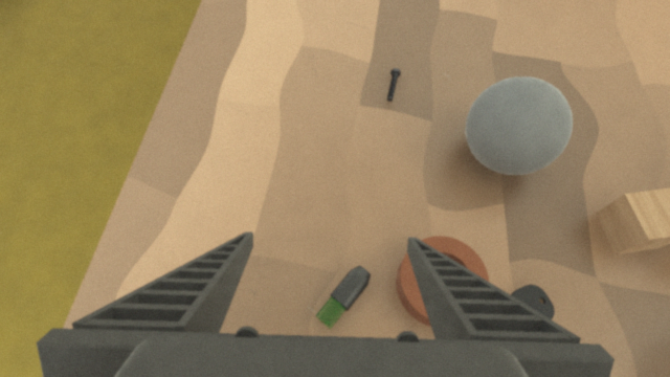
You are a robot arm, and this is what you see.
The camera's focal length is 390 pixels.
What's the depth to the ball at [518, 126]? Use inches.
9.4 inches
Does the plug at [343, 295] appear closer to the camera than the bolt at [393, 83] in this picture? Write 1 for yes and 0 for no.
1
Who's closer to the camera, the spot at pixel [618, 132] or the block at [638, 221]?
the block at [638, 221]
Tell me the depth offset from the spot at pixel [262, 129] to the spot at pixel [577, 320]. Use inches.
-2.5 inches
